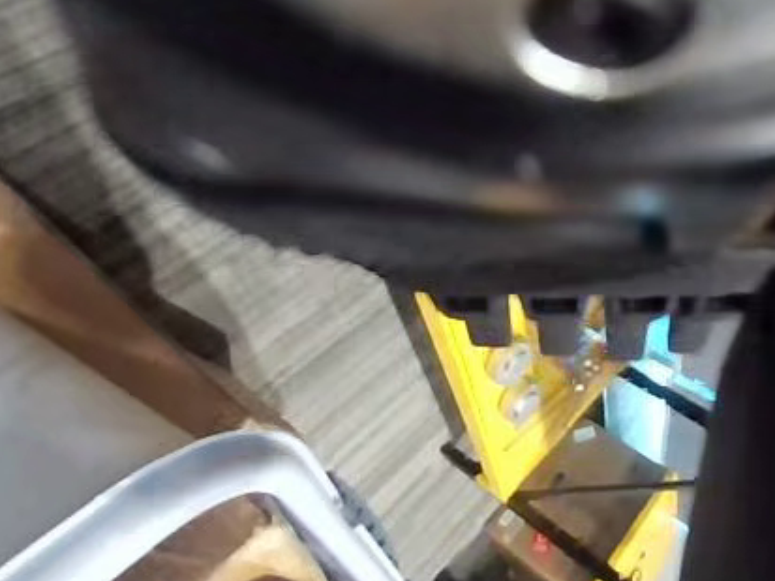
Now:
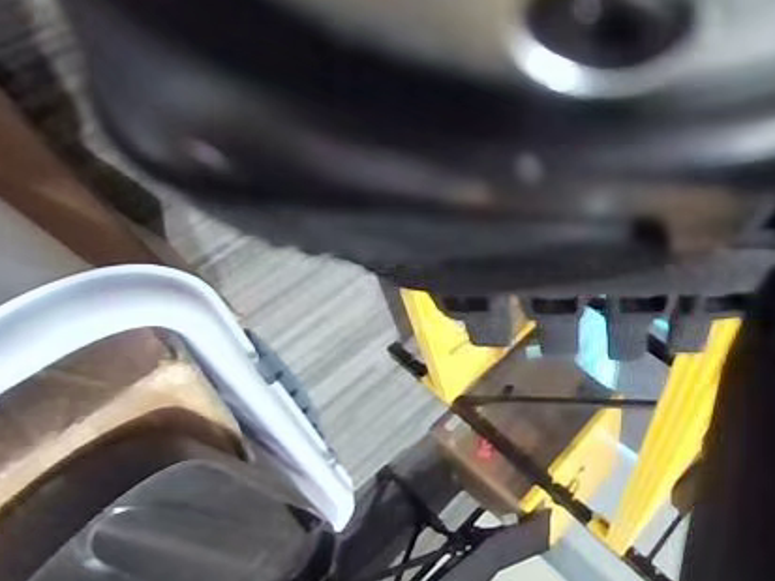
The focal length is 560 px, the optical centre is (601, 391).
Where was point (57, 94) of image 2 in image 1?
[131, 249]
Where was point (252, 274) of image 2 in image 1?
[311, 393]
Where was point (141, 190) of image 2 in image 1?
[209, 326]
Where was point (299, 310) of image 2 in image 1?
[356, 423]
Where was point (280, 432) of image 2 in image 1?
[360, 572]
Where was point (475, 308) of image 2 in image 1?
on the gripper
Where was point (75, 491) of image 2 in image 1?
out of view
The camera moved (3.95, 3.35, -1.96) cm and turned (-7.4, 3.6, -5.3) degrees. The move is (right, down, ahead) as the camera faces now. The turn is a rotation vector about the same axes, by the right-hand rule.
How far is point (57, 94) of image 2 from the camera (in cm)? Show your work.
Same point in image 1: (131, 249)
Lens distortion: too large to triangulate
Depth by eye ≈ 62.9 cm
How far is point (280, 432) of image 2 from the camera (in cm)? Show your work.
Same point in image 1: (360, 572)
Lens distortion: small
Corrected for the turn = (360, 572) rotated by (7.4, -3.6, 5.3) degrees = (313, 475)
Shift in y = 475 - 432 = 43 px
Pixels from centre = 475 - 391 = 84 px
Depth = (focal length × move down - pixels from centre × move ahead) / shift = (560 × 3.35 - 84 × (-1.96)) / 43 = (1876 - (-164.64)) / 43 = 2040.64 / 43 = 47.5 cm
